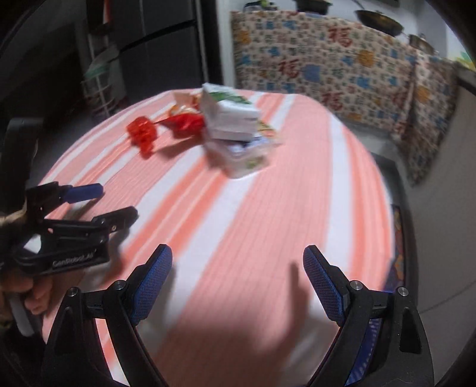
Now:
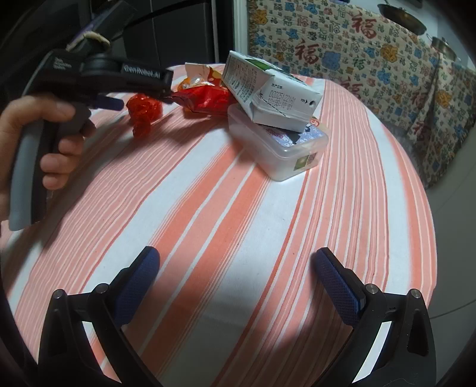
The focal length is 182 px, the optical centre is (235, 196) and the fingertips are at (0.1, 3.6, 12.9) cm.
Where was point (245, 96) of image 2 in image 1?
[211, 119]
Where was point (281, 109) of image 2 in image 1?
[231, 127]
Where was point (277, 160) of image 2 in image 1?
[232, 163]
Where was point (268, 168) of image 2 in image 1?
[229, 170]
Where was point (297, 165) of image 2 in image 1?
[248, 165]
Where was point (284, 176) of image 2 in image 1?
[239, 174]
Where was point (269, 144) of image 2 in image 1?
[227, 152]
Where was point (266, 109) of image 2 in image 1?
[220, 128]
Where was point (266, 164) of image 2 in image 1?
[227, 167]
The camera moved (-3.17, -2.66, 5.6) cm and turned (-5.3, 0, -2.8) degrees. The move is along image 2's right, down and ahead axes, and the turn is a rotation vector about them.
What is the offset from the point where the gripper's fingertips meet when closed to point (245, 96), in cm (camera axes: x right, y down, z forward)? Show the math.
In image 1: (211, 119)
Lens distortion: too large to triangulate
Estimated depth ≈ 11.9 cm
Right of the camera ≈ 0.7 cm
Down from the camera ≈ -7.4 cm
Offset = (right, down, depth) - fingertips = (0.7, -7.4, 11.9) - (0.1, 3.6, 12.9) = (0.6, -11.0, -1.0) cm
Between the fingers? no
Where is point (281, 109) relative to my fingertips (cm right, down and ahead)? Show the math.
In image 1: (231, 127)
Lens distortion: too large to triangulate
Estimated depth ≈ 11.2 cm
Right of the camera ≈ 3.1 cm
Down from the camera ≈ -6.0 cm
Offset = (right, down, depth) - fingertips = (3.1, -6.0, 11.2) - (0.1, 3.6, 12.9) = (3.0, -9.6, -1.7) cm
Between the fingers? no
